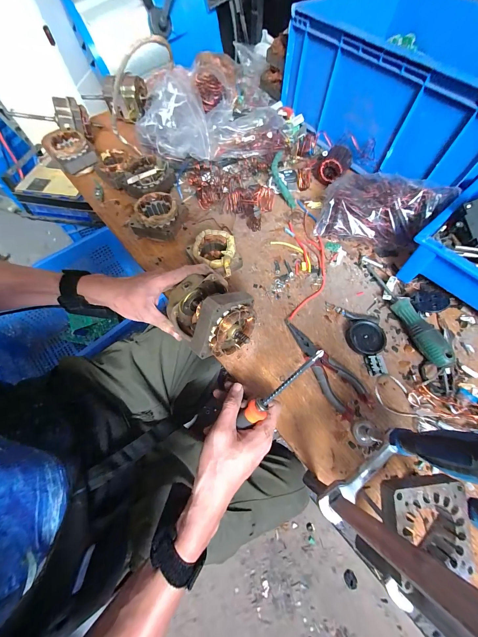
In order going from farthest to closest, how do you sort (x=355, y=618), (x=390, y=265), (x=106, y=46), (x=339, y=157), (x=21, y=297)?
(x=106, y=46)
(x=355, y=618)
(x=339, y=157)
(x=390, y=265)
(x=21, y=297)

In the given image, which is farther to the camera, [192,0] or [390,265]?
[192,0]

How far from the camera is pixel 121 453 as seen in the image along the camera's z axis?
40.3 centimetres

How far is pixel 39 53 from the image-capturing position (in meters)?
0.851

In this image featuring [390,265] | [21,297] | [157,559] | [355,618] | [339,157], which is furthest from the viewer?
[355,618]

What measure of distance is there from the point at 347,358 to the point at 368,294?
0.124 metres

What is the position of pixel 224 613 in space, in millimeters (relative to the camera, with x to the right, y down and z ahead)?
(-43, 874, 719)

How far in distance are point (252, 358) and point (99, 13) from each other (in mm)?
1146

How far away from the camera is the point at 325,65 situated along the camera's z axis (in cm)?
49.0

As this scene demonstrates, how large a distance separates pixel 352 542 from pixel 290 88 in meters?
1.334

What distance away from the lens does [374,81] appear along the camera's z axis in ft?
1.417

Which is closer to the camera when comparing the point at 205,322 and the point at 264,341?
the point at 205,322

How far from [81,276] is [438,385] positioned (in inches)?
20.84

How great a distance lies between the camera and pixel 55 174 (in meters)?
0.952

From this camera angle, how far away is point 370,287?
415 mm

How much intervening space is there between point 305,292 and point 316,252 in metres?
0.092

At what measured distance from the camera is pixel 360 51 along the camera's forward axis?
419 mm

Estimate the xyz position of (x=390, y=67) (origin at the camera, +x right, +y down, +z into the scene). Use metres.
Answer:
(0.250, -0.413, 0.400)

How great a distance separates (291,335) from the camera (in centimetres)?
37.5

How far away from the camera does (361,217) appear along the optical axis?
0.429m

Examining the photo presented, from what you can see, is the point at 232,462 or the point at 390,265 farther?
the point at 390,265

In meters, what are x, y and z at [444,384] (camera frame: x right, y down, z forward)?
(0.283, 0.092, 0.335)

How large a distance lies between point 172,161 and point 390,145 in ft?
1.421
